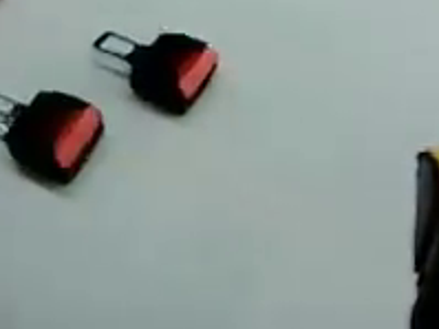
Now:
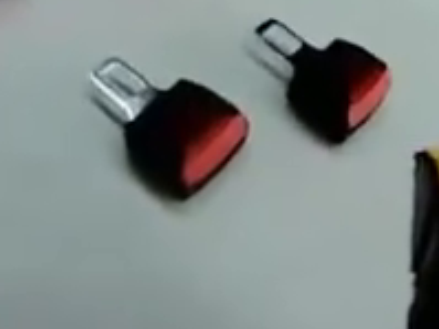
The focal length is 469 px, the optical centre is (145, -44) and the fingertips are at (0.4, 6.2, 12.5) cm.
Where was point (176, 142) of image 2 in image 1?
[47, 140]
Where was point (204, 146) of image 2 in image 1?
[70, 139]
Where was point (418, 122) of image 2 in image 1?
[253, 86]
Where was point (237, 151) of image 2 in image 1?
[98, 137]
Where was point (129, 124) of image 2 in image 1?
[6, 136]
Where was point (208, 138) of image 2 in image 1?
[72, 131]
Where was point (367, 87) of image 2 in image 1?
[191, 63]
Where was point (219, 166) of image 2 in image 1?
[87, 152]
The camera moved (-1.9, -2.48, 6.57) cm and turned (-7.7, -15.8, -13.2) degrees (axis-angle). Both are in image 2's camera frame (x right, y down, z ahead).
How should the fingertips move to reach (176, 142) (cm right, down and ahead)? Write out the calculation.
In image 1: (47, 140)
Lens distortion: noticeable, but triangulation still works here
Corrected for the turn = (47, 140) rotated by (7.7, 15.8, 13.2) degrees = (148, 56)
Disparity in y = 56 - 142 = -86 px
Pixels from centre = 56 - (-44) = 100 px
Depth = (focal length * move down - pixels from centre * move ahead) / disparity = (469 * (-2.48) - 100 * 6.57) / (-86) = (-1163.12 - 657) / (-86) = -1820.12 / (-86) = 21.2 cm
Right of the camera: about 1.5 cm
Down from the camera: about 8.9 cm
Offset = (right, down, depth) - fingertips = (1.5, 8.9, 21.2) - (0.4, 6.2, 12.5) = (1.1, 2.7, 8.7) cm
Would the fingertips close on that exact spot? no
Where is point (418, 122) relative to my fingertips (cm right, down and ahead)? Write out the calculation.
In image 1: (253, 86)
Lens distortion: too large to triangulate
Depth: about 23.5 cm
Right of the camera: about 16.4 cm
Down from the camera: about 10.0 cm
Offset = (right, down, depth) - fingertips = (16.4, 10.0, 23.5) - (0.4, 6.2, 12.5) = (16.0, 3.8, 11.0) cm
Would the fingertips close on that exact spot? no
